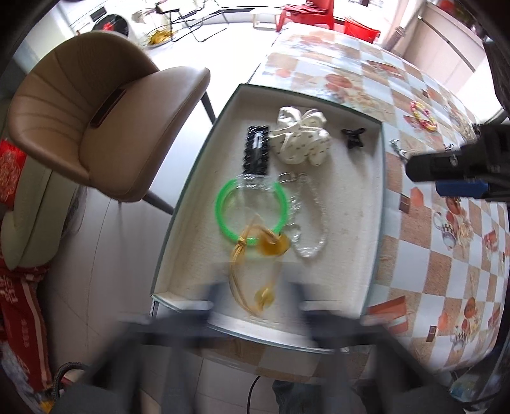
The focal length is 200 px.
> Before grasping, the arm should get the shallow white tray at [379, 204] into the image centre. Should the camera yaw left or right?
Right.
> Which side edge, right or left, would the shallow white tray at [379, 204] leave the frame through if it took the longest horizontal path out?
Left.
